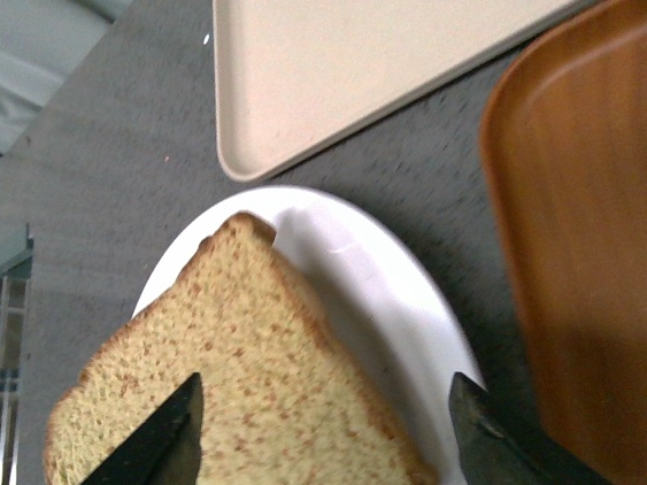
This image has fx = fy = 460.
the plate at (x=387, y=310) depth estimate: 6.1 inches
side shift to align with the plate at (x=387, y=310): Right: 1.1 inches
